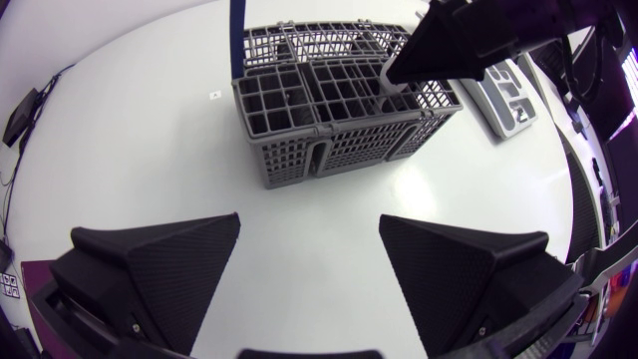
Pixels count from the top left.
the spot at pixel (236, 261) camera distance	22.4 centimetres
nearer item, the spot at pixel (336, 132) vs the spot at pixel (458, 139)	the spot at pixel (336, 132)
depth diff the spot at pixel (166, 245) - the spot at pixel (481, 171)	-25.4 centimetres
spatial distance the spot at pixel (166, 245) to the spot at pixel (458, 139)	40.8 centimetres
